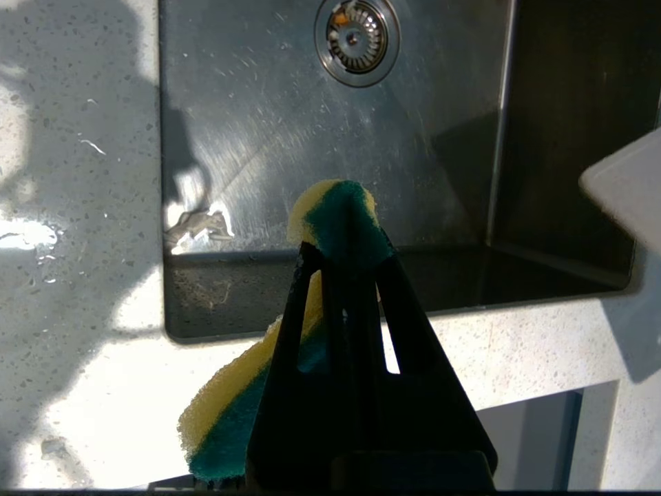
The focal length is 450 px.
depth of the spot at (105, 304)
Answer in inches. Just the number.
10.7
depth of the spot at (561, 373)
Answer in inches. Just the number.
17.6
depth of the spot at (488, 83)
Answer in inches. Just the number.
24.9
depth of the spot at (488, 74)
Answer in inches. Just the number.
24.8
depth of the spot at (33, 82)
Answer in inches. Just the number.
9.5
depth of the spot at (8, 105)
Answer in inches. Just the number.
9.4
